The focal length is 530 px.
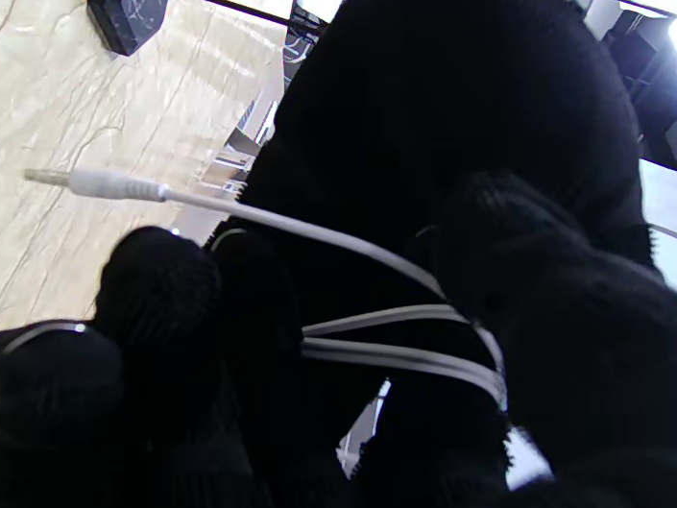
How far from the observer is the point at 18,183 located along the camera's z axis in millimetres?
294

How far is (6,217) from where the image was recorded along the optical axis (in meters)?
0.291

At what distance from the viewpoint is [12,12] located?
0.244m

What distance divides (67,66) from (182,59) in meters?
0.194

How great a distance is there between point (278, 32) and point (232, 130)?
20.7 centimetres

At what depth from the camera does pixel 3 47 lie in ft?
0.804

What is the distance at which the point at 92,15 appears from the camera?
0.314 meters

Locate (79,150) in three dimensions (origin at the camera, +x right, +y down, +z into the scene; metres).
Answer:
(-0.178, -0.071, 0.351)

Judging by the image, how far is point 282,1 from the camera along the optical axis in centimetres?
83.2

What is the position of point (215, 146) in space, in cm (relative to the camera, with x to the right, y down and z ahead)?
(-16.9, -14.6, 71.1)

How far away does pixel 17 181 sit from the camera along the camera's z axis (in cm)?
29.1

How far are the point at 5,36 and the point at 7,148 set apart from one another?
58 millimetres

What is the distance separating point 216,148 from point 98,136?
1.179 feet

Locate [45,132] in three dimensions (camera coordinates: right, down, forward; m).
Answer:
(-0.175, -0.073, 0.304)

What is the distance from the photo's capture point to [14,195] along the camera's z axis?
0.293 meters

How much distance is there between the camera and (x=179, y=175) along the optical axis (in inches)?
23.46
